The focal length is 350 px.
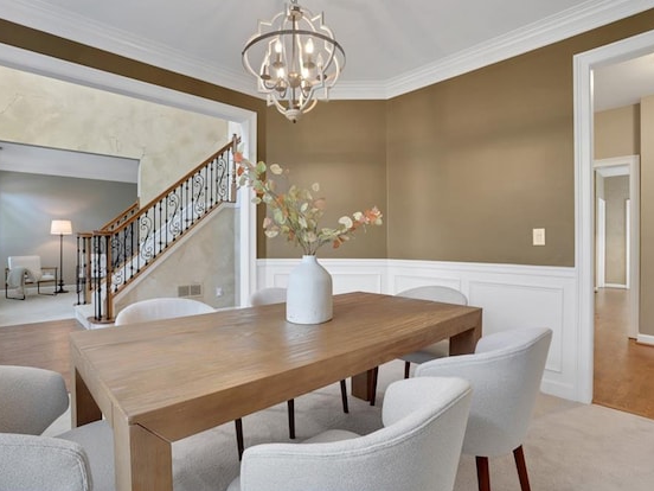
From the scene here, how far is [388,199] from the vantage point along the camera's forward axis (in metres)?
3.92

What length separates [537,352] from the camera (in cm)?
127

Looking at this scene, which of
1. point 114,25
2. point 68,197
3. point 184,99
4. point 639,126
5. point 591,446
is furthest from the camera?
point 68,197

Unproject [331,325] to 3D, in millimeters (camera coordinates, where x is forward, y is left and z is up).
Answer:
(1636, -16, -371)

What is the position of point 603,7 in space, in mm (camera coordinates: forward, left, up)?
(2584, -1949, 1681)

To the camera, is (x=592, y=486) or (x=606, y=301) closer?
(x=592, y=486)

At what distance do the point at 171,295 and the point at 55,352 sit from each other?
142 centimetres

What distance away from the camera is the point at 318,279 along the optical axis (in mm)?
1654

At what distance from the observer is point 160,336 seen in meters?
1.41

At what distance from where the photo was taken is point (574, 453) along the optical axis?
2.04m

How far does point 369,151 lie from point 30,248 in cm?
850

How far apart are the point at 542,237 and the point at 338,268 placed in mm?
1885

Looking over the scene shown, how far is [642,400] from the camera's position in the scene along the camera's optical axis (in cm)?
275

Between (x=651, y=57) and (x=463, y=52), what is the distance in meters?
1.69

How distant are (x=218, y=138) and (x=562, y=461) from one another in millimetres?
6995

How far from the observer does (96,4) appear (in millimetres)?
2398

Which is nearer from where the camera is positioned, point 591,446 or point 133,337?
point 133,337

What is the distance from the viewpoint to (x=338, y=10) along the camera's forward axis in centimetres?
258

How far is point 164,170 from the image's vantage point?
6.64m

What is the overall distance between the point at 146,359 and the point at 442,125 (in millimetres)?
3303

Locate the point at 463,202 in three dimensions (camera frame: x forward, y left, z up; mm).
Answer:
(3355, -1270, 405)

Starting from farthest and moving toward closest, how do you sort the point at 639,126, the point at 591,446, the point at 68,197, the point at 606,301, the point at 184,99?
the point at 68,197 > the point at 606,301 > the point at 639,126 > the point at 184,99 > the point at 591,446

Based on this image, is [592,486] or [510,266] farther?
[510,266]
